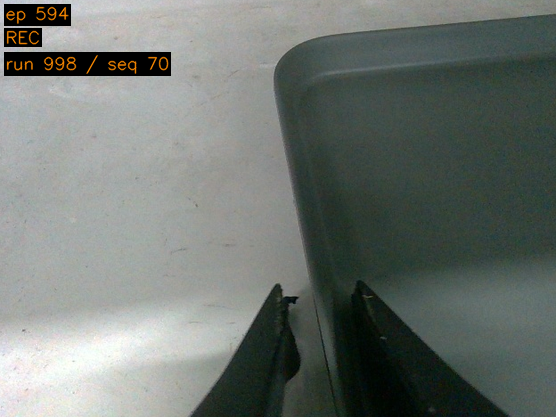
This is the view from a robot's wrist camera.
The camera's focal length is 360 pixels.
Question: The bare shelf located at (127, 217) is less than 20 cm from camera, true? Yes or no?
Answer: Yes

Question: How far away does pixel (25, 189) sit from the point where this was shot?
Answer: Around 14.5 cm

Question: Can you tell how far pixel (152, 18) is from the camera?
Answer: Around 23.1 cm

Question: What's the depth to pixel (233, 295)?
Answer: Around 11.3 cm

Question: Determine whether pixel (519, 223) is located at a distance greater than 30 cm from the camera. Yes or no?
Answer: No

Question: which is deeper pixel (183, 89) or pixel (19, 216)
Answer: Pixel (183, 89)

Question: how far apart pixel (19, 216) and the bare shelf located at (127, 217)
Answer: Around 4.2 cm

